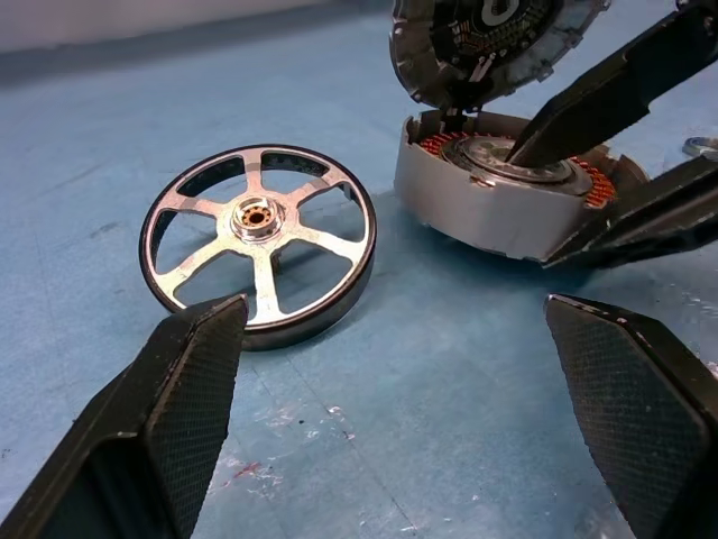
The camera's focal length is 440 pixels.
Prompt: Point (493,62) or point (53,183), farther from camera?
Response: point (53,183)

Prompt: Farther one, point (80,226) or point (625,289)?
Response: point (80,226)

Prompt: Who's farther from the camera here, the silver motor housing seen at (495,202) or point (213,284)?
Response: point (213,284)

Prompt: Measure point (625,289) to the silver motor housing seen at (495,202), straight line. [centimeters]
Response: 6.3 centimeters

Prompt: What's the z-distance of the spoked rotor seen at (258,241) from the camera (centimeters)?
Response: 15.3 centimeters

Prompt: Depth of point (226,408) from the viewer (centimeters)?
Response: 9.1 centimeters

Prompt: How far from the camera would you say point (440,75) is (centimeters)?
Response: 17.0 centimeters

